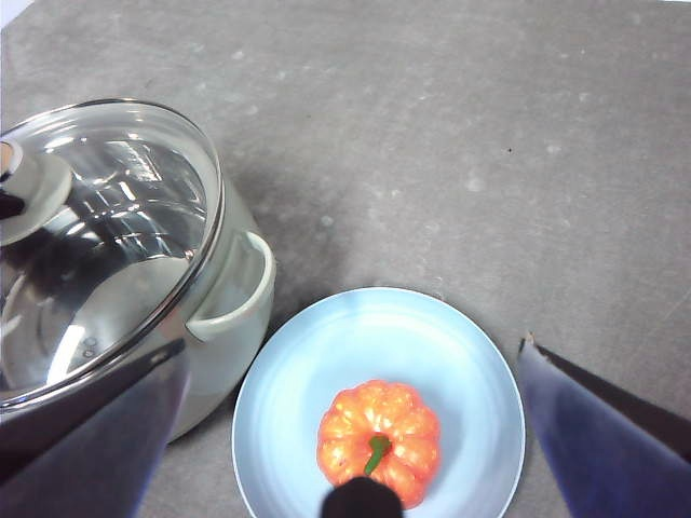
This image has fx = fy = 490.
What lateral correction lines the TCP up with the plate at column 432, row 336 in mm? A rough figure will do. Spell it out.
Sixty-two millimetres right

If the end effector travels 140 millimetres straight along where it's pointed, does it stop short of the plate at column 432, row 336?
Yes

